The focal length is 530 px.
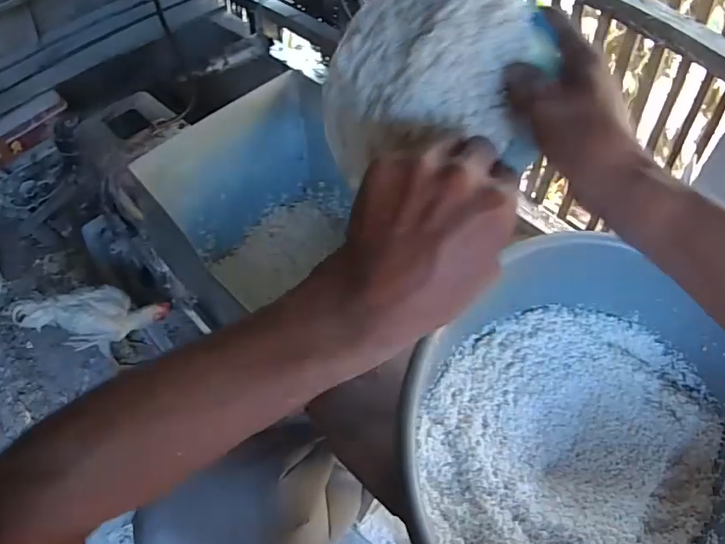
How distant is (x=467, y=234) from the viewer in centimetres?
24.5

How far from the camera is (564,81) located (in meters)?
0.272

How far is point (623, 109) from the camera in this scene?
265 millimetres

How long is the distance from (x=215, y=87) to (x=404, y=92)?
118.8 cm

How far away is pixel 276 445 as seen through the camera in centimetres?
75.6

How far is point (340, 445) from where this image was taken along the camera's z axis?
53.7 centimetres

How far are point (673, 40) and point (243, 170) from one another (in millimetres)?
734

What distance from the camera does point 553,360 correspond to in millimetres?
586

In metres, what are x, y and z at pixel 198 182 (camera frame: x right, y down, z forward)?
(-0.169, -0.091, 0.527)

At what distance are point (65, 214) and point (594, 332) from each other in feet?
5.988

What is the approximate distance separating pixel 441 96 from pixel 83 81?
2390 mm

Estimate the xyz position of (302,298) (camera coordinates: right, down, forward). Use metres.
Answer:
(-0.030, 0.013, 0.267)

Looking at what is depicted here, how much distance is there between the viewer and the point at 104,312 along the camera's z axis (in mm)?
1233

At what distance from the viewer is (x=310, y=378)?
25.3 centimetres

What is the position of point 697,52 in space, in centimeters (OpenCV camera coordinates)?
(57.9, -34.4, 71.2)

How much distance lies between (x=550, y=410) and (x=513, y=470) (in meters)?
0.096

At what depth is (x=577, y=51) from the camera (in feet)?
0.914

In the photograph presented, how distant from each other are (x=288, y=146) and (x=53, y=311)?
102.4 centimetres
